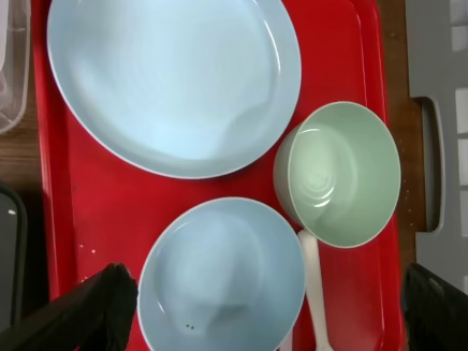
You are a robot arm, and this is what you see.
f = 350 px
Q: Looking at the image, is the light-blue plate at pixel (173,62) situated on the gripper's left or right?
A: Left, no doubt.
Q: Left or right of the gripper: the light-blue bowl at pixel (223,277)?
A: Pretty sure it's left.
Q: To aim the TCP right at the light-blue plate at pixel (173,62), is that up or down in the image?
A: Shift up, then it points at the light-blue plate at pixel (173,62).
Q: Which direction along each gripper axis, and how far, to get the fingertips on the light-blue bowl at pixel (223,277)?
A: The fingertips will meet the light-blue bowl at pixel (223,277) after a gripper-frame move of 35 mm to the left, 132 mm down and 134 mm forward.
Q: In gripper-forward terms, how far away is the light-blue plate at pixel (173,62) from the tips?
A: The light-blue plate at pixel (173,62) is 198 mm ahead.
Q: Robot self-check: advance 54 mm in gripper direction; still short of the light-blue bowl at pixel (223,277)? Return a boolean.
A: true
